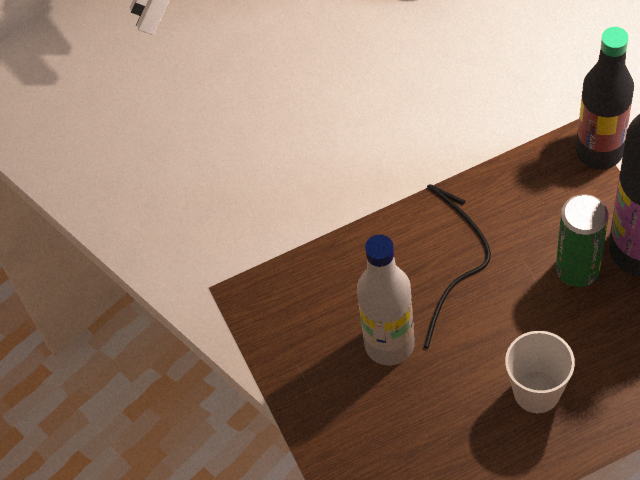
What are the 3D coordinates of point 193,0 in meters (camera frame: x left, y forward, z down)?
(0.175, 2.066, -0.332)

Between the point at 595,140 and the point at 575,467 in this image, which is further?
the point at 595,140

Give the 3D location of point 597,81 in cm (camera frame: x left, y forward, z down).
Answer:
(-32.4, 173.9, -18.5)

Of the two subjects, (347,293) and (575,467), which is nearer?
(575,467)

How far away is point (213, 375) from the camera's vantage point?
2636mm

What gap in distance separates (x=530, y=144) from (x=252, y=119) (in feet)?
1.192

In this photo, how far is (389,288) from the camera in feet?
5.320

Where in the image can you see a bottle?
(606,104)

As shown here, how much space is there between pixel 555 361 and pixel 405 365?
17.8 centimetres

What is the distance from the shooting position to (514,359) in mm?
1691

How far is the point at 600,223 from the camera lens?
66.10 inches

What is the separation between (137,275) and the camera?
185.3 cm

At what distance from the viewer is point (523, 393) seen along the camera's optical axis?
166.0 centimetres

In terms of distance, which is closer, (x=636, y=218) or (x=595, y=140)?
(x=636, y=218)

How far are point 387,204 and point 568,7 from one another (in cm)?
38.8

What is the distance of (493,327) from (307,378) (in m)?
0.230

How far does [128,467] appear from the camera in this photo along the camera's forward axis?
2562mm

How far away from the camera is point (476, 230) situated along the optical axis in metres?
1.837
